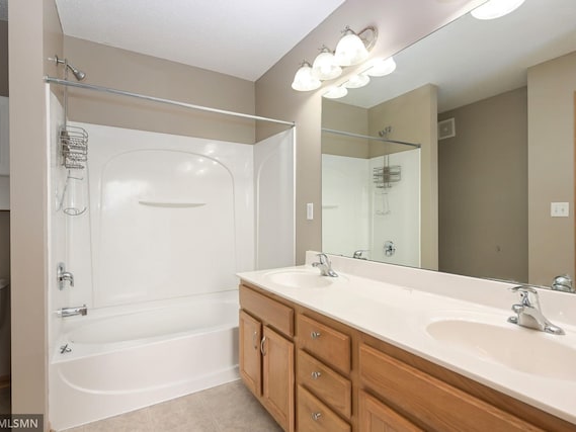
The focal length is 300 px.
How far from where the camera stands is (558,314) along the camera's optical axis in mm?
938

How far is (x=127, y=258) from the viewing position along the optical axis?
2.51m

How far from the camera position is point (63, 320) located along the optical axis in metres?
2.13

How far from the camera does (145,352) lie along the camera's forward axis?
191 cm

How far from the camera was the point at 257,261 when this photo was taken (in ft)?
9.79

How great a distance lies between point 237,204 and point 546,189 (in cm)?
241

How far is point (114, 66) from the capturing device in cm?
246

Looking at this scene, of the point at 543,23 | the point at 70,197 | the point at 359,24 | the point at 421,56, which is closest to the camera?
the point at 543,23

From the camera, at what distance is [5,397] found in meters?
2.07

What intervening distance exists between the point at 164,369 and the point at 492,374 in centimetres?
194

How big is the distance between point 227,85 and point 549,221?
2744 mm

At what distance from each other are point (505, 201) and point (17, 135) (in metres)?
2.24

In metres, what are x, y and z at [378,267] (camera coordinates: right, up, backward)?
(0.51, -0.29, -1.65)

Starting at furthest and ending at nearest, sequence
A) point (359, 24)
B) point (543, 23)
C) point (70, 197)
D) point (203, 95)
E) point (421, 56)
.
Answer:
point (203, 95) > point (70, 197) > point (359, 24) > point (421, 56) > point (543, 23)

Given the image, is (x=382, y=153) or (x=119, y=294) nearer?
(x=382, y=153)

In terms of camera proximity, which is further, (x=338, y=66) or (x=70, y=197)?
(x=70, y=197)

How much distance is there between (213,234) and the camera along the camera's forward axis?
2.86 meters

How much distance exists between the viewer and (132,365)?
1888 mm

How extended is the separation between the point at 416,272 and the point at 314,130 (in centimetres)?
123

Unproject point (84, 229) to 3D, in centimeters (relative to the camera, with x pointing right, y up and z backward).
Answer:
(-157, -10, -236)

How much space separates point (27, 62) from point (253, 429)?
2.26 m

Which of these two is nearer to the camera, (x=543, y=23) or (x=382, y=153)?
(x=543, y=23)

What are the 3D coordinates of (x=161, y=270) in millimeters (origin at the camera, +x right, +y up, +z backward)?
(-1099, -477, -2632)
